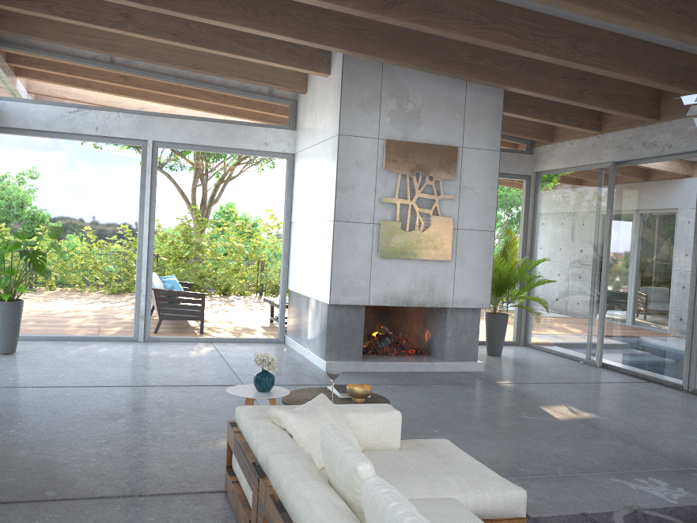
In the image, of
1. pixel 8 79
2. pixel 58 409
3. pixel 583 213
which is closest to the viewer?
pixel 58 409

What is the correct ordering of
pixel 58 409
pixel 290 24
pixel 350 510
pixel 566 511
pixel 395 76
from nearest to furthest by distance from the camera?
pixel 350 510 < pixel 566 511 < pixel 58 409 < pixel 290 24 < pixel 395 76

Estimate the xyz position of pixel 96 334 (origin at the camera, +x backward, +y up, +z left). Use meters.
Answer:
(-9.22, -0.96, 3.32)

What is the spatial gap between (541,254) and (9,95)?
7.76 metres

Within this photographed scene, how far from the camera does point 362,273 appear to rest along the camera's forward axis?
8036 mm

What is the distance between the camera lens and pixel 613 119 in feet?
30.4

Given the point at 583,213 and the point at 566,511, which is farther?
the point at 583,213

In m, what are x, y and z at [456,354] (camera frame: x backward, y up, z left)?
(-8.59, -1.14, -1.32)

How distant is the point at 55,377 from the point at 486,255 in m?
5.00

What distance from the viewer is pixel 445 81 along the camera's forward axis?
825 centimetres

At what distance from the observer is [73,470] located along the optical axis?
14.0 feet

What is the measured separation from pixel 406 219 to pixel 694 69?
10.9ft

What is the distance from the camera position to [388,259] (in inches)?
320

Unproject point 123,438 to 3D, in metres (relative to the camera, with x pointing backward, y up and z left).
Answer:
(-4.97, -1.26, 1.60)

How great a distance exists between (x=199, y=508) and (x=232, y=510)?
0.60 feet

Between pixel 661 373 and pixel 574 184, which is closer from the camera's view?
pixel 661 373

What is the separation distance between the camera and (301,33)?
708 centimetres

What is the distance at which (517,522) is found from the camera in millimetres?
3567

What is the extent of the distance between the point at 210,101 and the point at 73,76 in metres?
1.75

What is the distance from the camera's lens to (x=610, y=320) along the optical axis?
9.37 m

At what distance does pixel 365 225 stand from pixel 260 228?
2293mm

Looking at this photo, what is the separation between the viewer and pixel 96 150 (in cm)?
912

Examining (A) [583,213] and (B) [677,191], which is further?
(A) [583,213]
